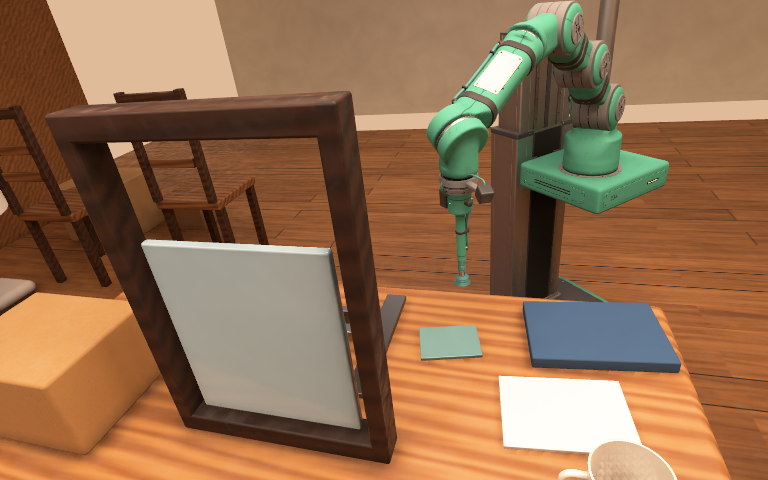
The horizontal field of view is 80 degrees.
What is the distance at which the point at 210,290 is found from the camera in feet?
2.302

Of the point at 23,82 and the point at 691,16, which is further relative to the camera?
the point at 691,16

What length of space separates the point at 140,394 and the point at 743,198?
3521mm

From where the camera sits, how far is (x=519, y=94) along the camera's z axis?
1.358m

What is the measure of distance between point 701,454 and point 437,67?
17.530 feet

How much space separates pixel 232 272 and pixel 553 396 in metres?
0.613

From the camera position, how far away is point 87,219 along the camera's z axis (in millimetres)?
3055

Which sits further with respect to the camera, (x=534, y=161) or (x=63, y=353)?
(x=534, y=161)

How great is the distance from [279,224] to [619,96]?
8.377 feet

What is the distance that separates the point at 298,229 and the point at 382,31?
3.332 metres

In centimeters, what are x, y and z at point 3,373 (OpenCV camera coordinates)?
(-66.4, 23.3, 79.9)

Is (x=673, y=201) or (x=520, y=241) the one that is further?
(x=673, y=201)

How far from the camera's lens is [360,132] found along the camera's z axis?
530.4 cm

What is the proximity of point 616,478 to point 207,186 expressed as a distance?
2256 mm

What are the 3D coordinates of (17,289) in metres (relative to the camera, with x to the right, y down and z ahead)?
(-2.199, 0.297, 2.750)

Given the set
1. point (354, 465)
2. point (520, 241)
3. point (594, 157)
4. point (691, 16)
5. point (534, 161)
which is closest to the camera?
point (354, 465)

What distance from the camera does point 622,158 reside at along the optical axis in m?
1.388

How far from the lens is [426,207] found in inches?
131.35

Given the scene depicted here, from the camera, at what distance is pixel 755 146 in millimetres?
3711

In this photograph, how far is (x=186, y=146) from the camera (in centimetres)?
555.6

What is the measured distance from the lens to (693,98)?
496.1 cm

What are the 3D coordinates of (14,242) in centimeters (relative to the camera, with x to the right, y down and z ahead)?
(-285.9, 1.9, 354.6)

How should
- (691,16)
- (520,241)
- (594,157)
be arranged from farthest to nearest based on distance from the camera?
(691,16)
(520,241)
(594,157)
